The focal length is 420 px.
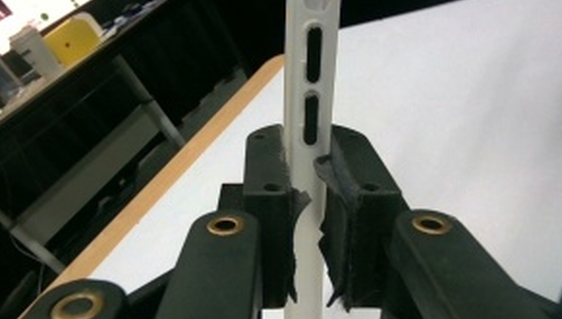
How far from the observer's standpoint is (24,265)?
148.9cm

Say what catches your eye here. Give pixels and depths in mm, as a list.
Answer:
- case [309, 91]: 98 mm

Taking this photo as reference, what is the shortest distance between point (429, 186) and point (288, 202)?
239mm

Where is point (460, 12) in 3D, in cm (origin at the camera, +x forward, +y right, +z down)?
(49.2, 20.7, -16.9)

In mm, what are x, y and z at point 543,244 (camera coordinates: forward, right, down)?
(227, 143, 46)

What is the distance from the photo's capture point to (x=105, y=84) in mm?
1810

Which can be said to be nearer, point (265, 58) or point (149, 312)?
point (149, 312)

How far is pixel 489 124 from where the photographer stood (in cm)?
32.1

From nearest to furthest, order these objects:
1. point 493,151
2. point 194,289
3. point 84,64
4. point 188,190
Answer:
point 194,289, point 493,151, point 188,190, point 84,64

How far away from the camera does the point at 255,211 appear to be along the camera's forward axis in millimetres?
83

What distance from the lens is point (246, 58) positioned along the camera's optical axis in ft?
5.165

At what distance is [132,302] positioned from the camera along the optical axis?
2.74 inches

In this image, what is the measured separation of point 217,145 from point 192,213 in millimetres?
122

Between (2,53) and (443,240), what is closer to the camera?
(443,240)

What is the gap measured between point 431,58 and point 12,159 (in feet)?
5.362

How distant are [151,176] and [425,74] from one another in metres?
1.762

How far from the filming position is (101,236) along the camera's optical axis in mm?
503

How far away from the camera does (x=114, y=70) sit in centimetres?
174.3
